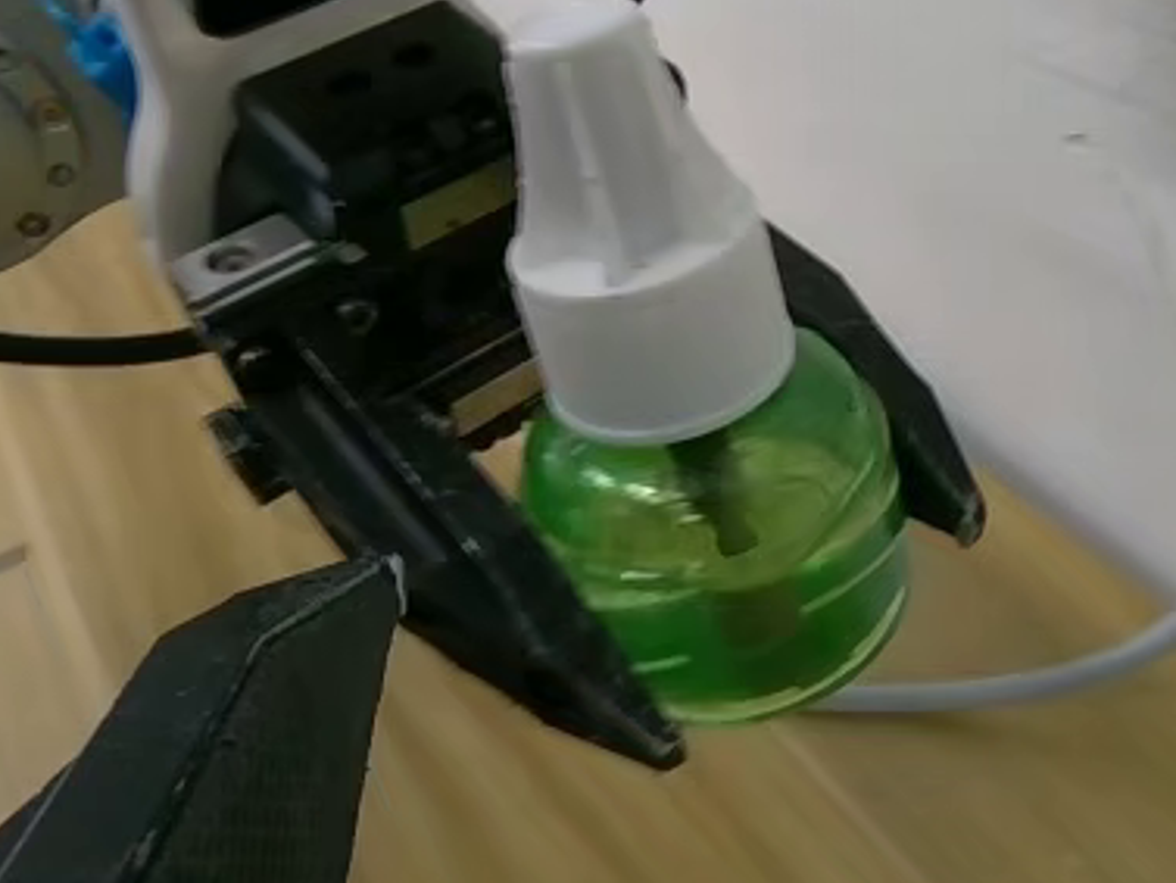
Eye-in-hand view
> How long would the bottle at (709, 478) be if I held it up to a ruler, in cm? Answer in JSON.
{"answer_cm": 7.2}
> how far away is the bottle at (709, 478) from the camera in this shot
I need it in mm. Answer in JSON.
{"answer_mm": 135}
